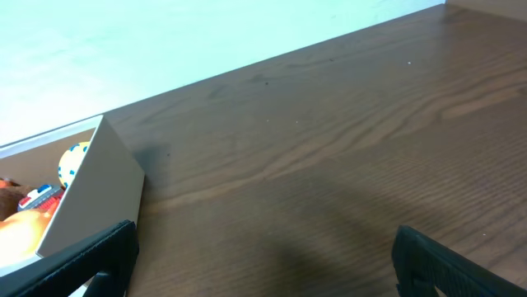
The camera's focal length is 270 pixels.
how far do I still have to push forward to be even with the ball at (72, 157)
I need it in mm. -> 183 millimeters.
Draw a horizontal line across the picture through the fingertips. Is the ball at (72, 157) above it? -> Yes.
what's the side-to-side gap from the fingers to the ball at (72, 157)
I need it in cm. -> Left: 20.6 centimeters.
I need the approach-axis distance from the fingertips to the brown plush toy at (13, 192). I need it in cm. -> 18.4 centimeters.
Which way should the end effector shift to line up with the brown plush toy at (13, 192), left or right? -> Left.
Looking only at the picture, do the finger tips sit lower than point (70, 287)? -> No.
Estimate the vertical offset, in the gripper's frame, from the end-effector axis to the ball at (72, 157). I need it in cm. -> Down: 5.8 centimeters.
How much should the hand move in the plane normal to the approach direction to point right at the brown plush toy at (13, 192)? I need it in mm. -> Left: 289 millimeters, down: 104 millimeters.
